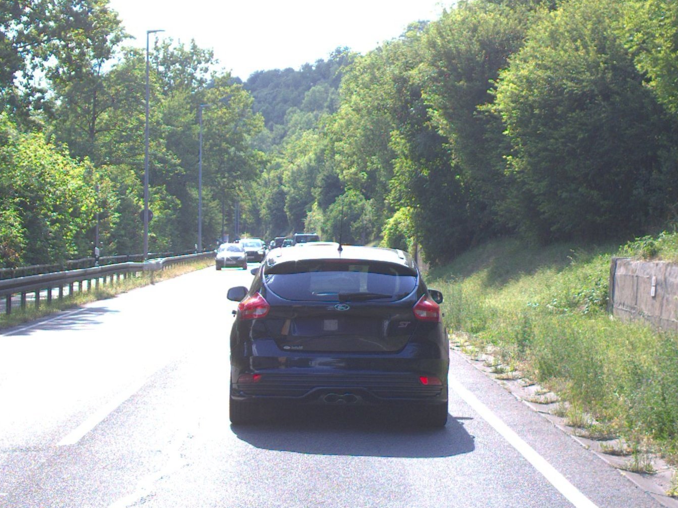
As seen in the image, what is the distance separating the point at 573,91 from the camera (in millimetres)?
38715

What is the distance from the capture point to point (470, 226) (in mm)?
55969

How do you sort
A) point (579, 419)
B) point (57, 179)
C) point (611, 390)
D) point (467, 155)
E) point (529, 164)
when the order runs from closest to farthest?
point (579, 419), point (611, 390), point (529, 164), point (467, 155), point (57, 179)

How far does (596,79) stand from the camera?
36.3 metres

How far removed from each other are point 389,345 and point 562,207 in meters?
26.6

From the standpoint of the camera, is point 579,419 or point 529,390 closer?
point 579,419

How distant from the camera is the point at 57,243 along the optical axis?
59.8 meters

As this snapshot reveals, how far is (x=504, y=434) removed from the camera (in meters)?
13.5

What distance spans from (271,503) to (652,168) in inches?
1192

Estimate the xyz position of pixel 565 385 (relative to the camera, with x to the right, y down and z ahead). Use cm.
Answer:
(231, 134, 1764)

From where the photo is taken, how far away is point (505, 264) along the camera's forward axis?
46.9m

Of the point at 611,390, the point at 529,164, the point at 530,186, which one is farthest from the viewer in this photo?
the point at 530,186

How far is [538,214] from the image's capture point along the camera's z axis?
4546 centimetres

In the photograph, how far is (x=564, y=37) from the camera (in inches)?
1597

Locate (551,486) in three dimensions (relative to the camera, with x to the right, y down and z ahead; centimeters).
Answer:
(131, 142, 1063)

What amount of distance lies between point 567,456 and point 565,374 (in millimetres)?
6555

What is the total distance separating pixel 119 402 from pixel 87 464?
4.35 m

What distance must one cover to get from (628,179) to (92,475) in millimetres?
28867

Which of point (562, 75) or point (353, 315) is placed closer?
point (353, 315)

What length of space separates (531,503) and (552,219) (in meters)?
35.4

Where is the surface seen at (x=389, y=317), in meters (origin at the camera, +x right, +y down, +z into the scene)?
(0.38, 0.48, 13.14)

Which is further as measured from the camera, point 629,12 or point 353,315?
point 629,12

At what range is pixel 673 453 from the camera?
1201 cm
